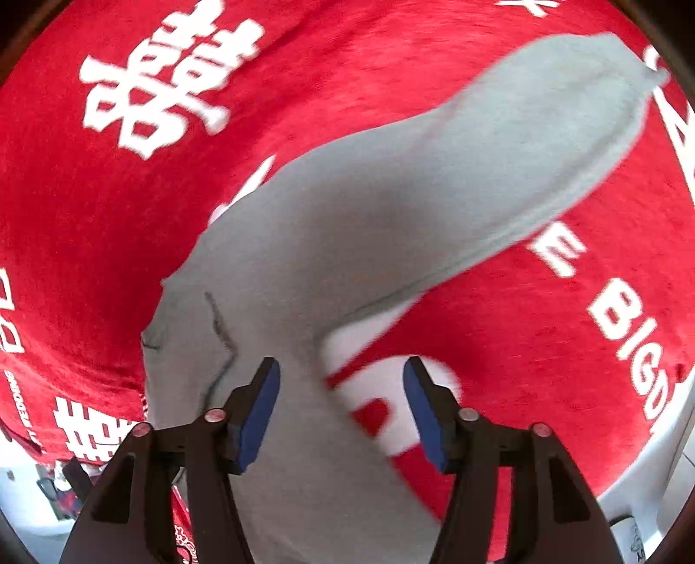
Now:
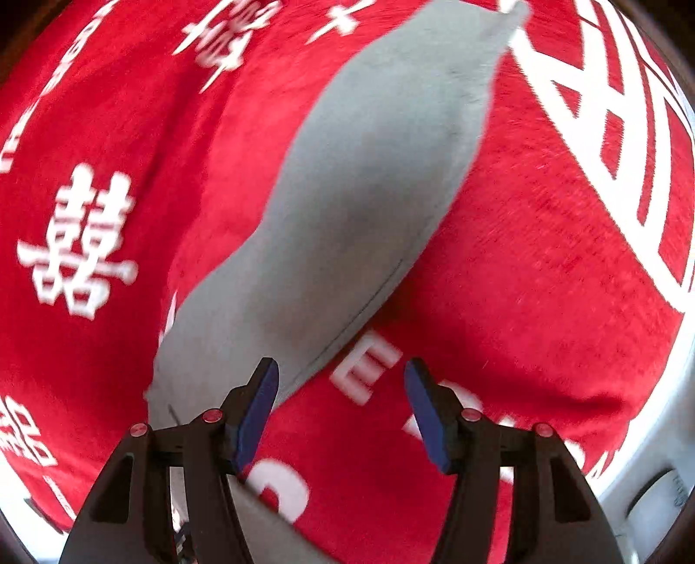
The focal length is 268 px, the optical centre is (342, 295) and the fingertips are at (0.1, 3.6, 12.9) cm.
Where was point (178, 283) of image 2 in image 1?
[282, 146]
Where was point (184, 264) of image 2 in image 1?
[296, 130]
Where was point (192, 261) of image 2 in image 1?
[309, 129]
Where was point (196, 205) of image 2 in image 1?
[322, 85]
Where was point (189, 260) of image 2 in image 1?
[303, 127]
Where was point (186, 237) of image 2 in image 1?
[302, 107]
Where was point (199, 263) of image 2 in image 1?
[319, 132]
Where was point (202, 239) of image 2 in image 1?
[329, 112]
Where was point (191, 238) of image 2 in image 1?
[310, 109]
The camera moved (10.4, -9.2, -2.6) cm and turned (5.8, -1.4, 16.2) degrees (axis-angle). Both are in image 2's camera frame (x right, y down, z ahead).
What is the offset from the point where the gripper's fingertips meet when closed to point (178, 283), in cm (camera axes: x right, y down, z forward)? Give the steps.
Match in image 1: (282, 146)
Lens distortion: too large to triangulate
Depth by eye ≈ 28.5 cm
Right of the camera ≈ -20.1 cm
Down from the camera ≈ -1.5 cm
From the fingertips = (right, down, depth) − fingertips = (-20.1, -1.5, 28.5) − (0.1, 3.6, 12.9) = (-20.2, -5.1, 15.6) cm
Between the fingers? no
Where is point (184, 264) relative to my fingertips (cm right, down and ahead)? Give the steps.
Match in image 1: (296, 130)
Lens distortion: too large to triangulate
Depth by eye ≈ 27.9 cm
Right of the camera ≈ -18.8 cm
Down from the camera ≈ -3.7 cm
From the fingertips = (right, down, depth) − fingertips = (-18.8, -3.7, 27.9) − (0.1, 3.6, 12.9) = (-18.9, -7.3, 15.0) cm
Between the fingers? no
